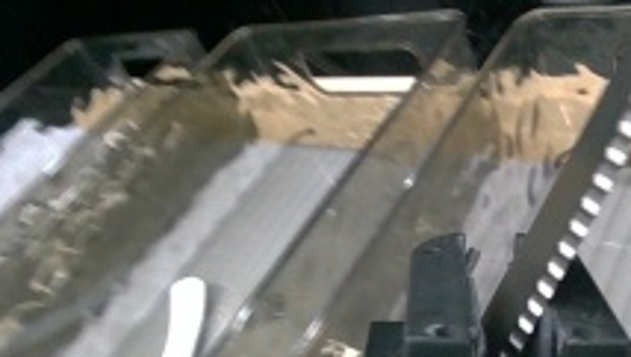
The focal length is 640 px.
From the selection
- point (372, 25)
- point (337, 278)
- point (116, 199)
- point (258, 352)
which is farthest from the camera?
point (116, 199)

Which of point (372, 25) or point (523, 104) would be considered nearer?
point (523, 104)

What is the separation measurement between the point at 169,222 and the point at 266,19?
3.968 feet

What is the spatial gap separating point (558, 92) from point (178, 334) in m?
0.213

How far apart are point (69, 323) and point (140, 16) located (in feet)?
3.952

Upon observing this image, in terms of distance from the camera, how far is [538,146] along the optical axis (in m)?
0.289

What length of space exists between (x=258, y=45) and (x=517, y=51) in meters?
0.174

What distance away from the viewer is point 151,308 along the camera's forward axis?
1.176 feet

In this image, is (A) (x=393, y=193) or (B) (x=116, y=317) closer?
(A) (x=393, y=193)

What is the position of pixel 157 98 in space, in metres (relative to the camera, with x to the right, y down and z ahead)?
(-0.088, -0.045, 0.395)

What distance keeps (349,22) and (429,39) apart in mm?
52

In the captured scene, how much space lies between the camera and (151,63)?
0.481 meters

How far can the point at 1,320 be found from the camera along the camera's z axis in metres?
0.338

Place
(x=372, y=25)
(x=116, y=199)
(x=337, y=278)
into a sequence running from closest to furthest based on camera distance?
1. (x=337, y=278)
2. (x=372, y=25)
3. (x=116, y=199)

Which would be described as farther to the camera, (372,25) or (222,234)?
(222,234)

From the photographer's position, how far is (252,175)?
1.338 feet

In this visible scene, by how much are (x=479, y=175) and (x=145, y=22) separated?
1340mm

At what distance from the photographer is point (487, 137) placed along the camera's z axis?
256 millimetres

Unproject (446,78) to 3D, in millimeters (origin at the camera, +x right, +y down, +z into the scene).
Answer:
(58, -44, 281)

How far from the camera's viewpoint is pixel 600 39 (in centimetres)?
24.9

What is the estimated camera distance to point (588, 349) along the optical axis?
0.218 ft

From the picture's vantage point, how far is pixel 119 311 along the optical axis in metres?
0.360

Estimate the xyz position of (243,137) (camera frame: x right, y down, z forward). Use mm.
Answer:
(-44, -25, 423)
